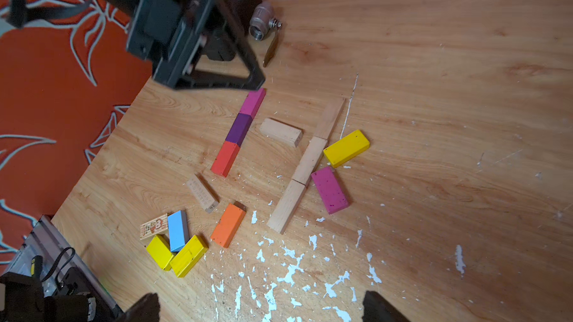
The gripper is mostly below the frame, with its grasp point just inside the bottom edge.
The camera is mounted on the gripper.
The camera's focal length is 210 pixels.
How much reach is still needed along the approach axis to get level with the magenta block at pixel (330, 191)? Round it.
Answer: That'd be 20 centimeters.
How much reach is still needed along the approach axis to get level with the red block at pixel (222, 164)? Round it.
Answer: That'd be 30 centimeters.
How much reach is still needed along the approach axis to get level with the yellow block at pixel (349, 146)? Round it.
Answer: That'd be 24 centimeters.
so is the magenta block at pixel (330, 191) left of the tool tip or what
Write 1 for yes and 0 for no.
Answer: 0
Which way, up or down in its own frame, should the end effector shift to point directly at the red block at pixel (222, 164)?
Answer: For pointing at the red block at pixel (222, 164), the required vertical shift in gripper coordinates is down.
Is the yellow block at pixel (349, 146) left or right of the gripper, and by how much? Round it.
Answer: Close to 13 centimeters to the right.
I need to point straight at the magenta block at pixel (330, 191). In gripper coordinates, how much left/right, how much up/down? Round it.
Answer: It's 9 centimeters to the right and 6 centimeters down in the gripper's frame.
